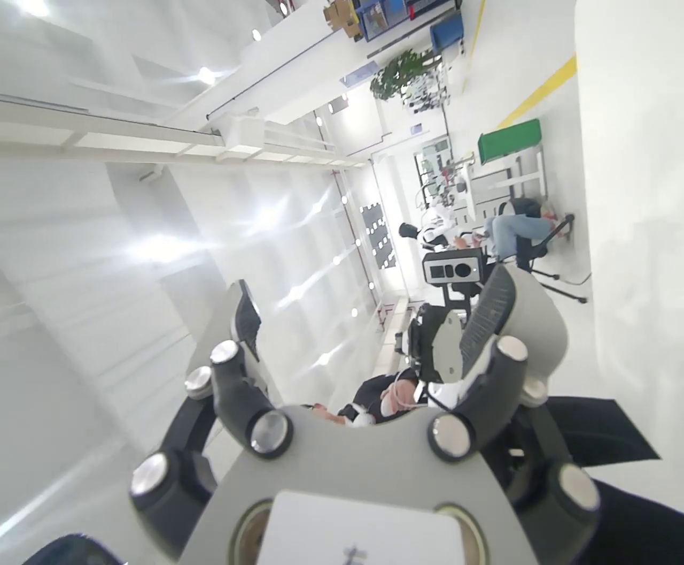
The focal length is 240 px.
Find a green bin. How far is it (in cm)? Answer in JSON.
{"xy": [497, 144], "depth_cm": 211.9}
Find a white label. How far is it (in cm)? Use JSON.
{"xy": [310, 528], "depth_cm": 4.5}
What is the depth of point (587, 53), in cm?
28.7
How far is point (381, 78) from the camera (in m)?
4.659
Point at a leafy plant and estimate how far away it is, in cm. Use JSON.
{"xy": [407, 65], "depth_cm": 438.1}
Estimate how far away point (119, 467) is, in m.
3.107
